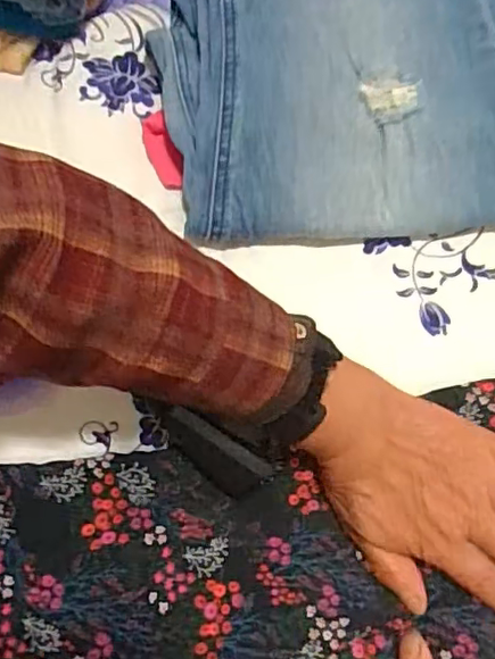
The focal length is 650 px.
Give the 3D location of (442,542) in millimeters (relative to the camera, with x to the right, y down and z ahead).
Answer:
(102, 114, 363)

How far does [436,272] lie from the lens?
0.44 meters

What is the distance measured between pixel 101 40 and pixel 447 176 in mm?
274

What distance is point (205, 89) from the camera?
0.44 meters

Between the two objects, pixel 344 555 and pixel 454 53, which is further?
pixel 454 53

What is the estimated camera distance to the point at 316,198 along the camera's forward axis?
41.9 centimetres

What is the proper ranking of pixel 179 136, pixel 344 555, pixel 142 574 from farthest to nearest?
pixel 179 136, pixel 344 555, pixel 142 574

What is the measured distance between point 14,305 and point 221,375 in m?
0.10

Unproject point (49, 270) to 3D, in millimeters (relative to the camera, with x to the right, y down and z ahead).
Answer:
(-78, -23, 245)

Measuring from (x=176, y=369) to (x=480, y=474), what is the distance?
7.09 inches

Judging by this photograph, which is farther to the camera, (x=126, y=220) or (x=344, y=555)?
(x=344, y=555)

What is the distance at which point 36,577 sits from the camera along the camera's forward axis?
32.2cm

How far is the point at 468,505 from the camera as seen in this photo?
362 mm

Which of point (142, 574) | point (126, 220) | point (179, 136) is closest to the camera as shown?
point (126, 220)

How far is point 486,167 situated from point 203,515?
28.4 centimetres

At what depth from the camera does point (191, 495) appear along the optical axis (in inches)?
14.75

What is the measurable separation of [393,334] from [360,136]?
0.13 m

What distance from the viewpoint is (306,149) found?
0.42 meters

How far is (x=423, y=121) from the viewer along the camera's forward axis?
1.430 feet

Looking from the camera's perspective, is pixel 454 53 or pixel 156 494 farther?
pixel 454 53

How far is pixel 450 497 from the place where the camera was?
0.36 m

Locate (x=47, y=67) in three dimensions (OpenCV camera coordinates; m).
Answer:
(-0.153, -0.198, 0.473)

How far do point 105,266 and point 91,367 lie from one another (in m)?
0.05
